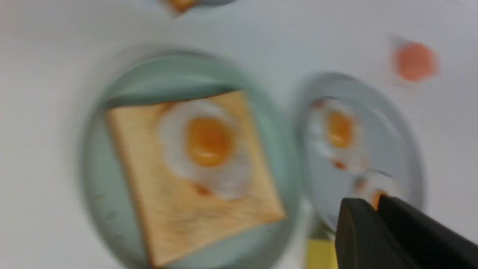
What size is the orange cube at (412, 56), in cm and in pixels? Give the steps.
True size ~ 5.4 cm
Edges: (408, 44), (421, 79)
Size in the image = sqrt((421 - 408)**2 + (79 - 44)**2) = 37 px
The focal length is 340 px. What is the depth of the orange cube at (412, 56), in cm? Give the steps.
Depth = focal length * true size / size in the image = 340 * 5.4 / 37 = 49.6 cm
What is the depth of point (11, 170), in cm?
21.1
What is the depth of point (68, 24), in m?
0.25
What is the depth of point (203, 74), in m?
0.29
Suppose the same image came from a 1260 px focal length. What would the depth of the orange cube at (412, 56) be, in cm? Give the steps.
Depth = focal length * true size / size in the image = 1260 * 5.4 / 37 = 183.9 cm
